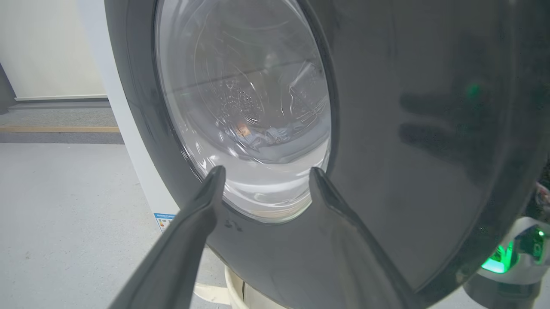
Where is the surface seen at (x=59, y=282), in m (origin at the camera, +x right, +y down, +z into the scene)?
(-0.636, 0.346, 0.576)

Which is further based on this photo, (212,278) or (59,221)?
(59,221)

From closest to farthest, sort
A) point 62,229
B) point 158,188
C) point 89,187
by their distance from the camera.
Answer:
point 158,188
point 62,229
point 89,187

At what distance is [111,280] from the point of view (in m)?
0.591

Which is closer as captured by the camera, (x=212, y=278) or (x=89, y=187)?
(x=212, y=278)

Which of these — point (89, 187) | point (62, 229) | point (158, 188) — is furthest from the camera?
point (89, 187)

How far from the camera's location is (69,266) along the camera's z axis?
24.58 inches

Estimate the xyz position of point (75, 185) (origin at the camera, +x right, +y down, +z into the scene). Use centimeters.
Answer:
(-95.8, 9.7, 96.7)

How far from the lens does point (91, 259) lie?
64.6cm

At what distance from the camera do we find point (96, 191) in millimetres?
935

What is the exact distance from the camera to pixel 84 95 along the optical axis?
1.403m

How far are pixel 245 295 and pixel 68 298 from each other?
1.735 ft

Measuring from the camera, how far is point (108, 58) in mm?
374

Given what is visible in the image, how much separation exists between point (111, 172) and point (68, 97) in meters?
0.878

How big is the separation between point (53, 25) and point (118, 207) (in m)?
1.269

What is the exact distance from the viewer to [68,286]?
22.39 inches

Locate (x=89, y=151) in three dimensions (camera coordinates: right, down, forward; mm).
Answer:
(-1146, -88, 1251)

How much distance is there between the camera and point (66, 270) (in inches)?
24.12

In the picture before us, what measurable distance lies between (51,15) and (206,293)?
181.2cm

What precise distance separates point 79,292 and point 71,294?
0.020 m

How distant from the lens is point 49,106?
4.504 feet

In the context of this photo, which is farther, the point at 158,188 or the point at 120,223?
the point at 120,223

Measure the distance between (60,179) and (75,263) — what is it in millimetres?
635
